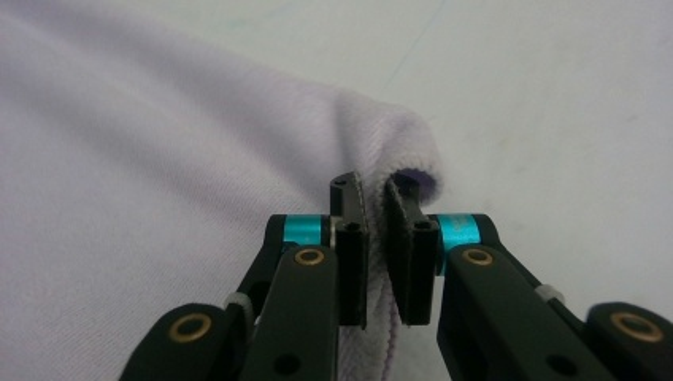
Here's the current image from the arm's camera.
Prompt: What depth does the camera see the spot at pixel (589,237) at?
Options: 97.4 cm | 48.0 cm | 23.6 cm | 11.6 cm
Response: 11.6 cm

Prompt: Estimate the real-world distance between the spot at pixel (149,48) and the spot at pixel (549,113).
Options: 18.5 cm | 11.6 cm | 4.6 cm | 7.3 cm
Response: 18.5 cm

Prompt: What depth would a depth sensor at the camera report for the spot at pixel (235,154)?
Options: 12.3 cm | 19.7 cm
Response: 12.3 cm

